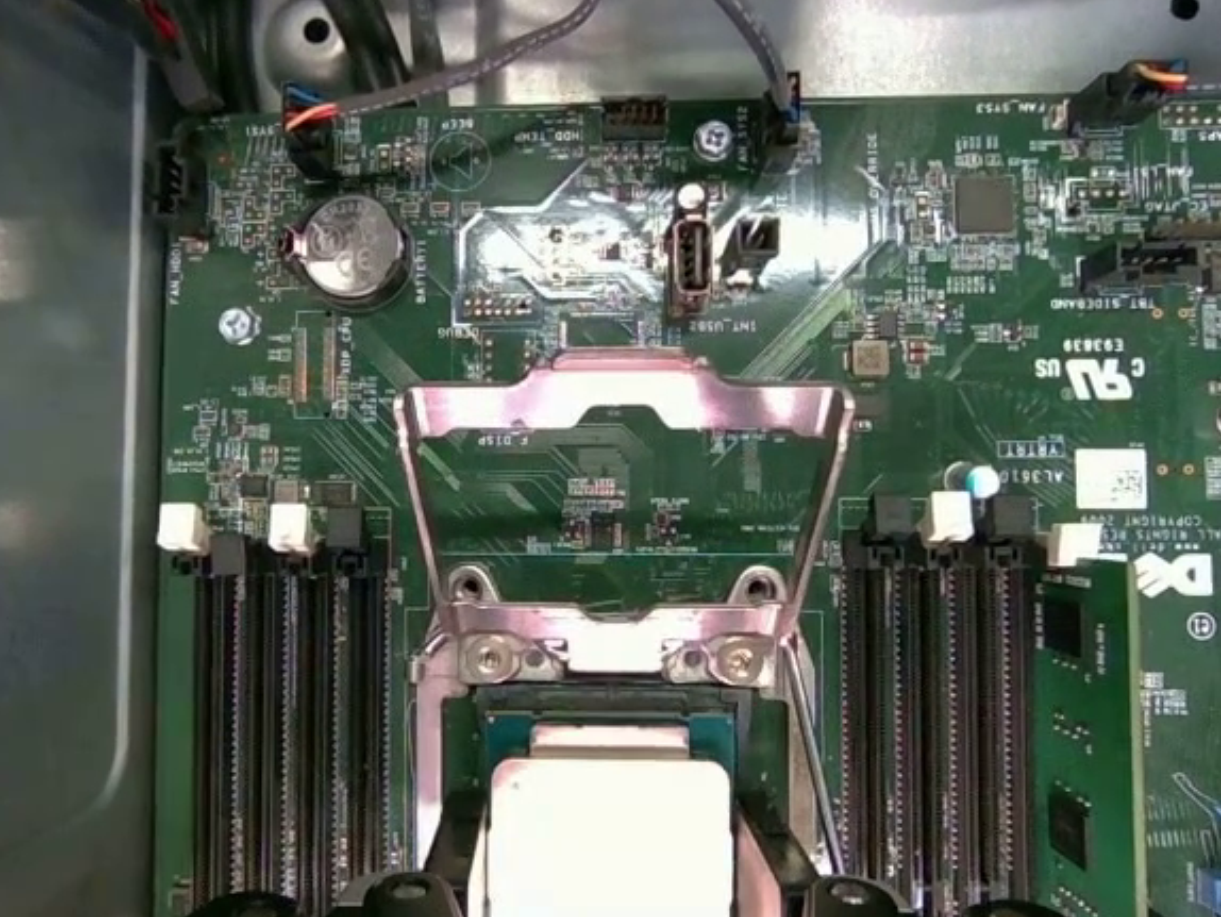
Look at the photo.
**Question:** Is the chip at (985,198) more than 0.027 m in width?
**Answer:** nope

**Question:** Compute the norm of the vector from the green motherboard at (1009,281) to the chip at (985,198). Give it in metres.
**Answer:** 0.017 m

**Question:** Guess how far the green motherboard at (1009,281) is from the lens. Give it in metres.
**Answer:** 0.162 m

